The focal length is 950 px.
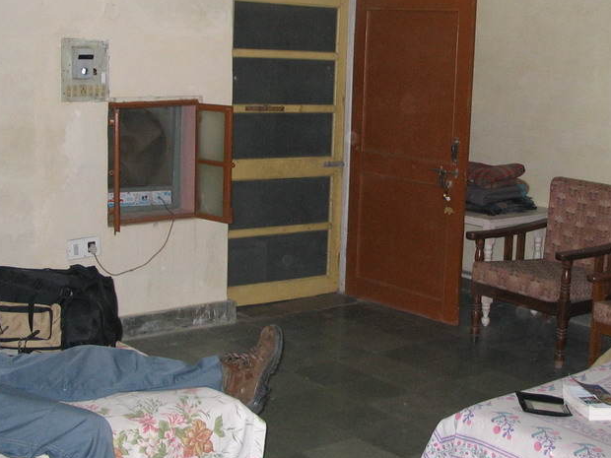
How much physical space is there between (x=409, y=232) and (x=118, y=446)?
3.30 metres

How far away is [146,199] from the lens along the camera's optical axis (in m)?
5.46

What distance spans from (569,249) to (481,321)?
696 mm

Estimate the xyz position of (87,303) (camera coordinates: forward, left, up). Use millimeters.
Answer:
(3529, 791, -272)

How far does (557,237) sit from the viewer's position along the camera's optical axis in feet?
18.4

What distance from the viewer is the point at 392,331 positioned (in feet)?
18.4

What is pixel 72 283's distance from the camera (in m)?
3.64

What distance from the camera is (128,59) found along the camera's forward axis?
200 inches

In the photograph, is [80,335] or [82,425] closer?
[82,425]

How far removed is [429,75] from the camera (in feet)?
18.5

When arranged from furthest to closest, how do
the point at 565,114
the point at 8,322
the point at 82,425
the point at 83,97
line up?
the point at 565,114 → the point at 83,97 → the point at 8,322 → the point at 82,425

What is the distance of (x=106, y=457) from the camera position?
2806mm

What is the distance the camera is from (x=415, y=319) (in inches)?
231

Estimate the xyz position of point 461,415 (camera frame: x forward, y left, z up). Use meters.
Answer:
(3.06, -0.50, -0.60)

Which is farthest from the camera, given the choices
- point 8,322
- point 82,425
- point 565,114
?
point 565,114

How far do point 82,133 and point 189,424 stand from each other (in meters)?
2.38

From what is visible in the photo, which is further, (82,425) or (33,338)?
(33,338)

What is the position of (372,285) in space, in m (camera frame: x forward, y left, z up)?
(6.20, -0.43, -0.37)

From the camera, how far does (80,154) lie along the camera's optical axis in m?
5.01

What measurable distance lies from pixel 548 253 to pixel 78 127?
2.79 metres

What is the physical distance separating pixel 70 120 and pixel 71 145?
0.13 meters

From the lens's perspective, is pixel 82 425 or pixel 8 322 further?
pixel 8 322

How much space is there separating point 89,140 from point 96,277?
150cm
